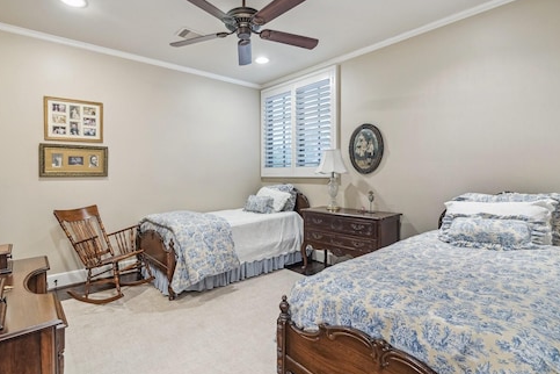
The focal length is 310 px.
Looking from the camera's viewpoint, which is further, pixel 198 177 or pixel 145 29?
pixel 198 177

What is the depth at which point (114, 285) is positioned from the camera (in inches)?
135

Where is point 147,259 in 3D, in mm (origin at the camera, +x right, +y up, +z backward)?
(-1596, -867, -3602)

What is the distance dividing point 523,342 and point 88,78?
171 inches

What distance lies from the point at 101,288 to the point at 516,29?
15.8 feet

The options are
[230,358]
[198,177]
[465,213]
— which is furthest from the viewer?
[198,177]

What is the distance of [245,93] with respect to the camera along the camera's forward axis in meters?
5.20

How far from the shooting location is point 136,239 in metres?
3.88

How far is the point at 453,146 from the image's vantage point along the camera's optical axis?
3.30 metres

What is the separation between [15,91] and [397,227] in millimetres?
4410

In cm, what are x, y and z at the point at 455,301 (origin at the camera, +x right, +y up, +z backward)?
(73, -48, -139)

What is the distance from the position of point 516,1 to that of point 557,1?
0.90 ft

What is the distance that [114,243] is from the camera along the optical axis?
12.4ft

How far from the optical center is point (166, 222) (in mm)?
3306

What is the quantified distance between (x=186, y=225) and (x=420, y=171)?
260 cm

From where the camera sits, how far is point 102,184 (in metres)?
3.68

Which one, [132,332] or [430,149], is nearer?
[132,332]

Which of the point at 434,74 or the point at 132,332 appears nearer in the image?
the point at 132,332

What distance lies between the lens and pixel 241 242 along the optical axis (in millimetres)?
3711

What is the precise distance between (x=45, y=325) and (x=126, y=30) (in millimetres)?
3123

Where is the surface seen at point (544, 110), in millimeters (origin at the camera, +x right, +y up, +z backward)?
(2188, 638, -2816)

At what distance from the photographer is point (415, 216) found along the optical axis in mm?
3586

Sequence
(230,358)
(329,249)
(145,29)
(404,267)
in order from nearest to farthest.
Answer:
(404,267), (230,358), (145,29), (329,249)
